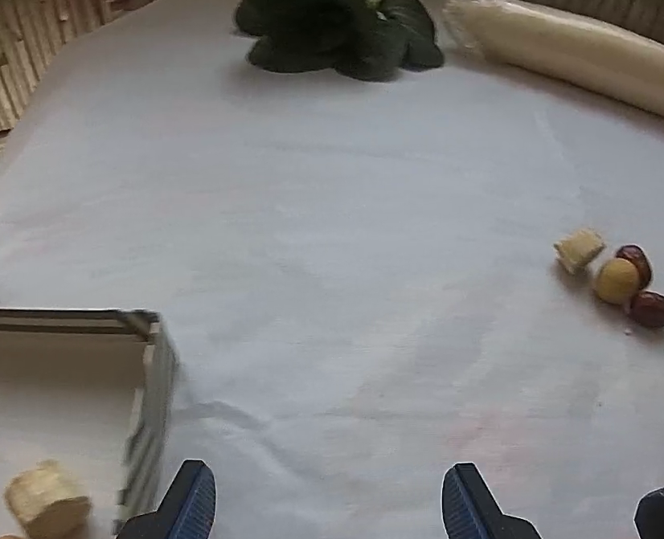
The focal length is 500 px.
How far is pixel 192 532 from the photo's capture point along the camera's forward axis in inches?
3.62

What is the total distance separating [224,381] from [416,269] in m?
0.109

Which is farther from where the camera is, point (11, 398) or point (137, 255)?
point (137, 255)

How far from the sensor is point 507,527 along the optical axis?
0.270ft

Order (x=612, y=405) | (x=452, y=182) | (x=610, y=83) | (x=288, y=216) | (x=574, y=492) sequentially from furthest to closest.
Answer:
1. (x=610, y=83)
2. (x=452, y=182)
3. (x=288, y=216)
4. (x=612, y=405)
5. (x=574, y=492)

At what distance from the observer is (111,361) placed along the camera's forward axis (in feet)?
0.644

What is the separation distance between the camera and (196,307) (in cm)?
22.8

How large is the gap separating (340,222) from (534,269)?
0.108 m

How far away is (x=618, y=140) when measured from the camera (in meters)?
0.347

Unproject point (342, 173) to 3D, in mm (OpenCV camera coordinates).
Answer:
(6, -57, 292)

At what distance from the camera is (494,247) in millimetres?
261

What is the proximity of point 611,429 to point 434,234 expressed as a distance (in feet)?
0.445

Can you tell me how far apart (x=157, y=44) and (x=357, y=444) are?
40.6cm

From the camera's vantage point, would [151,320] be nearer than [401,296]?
Yes

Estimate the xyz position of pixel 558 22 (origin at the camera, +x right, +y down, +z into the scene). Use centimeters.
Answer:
(19.1, -22.2, 35.9)

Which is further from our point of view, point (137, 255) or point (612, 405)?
point (137, 255)

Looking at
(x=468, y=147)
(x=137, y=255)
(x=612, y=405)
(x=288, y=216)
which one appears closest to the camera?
(x=612, y=405)

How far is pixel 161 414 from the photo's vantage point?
0.601 feet

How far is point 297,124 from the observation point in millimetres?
326

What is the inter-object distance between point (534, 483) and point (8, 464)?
227 millimetres

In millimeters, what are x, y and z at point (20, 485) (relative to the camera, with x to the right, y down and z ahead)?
(-112, 72, 139)

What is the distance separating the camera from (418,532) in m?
0.166

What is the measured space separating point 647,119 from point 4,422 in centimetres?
52.9
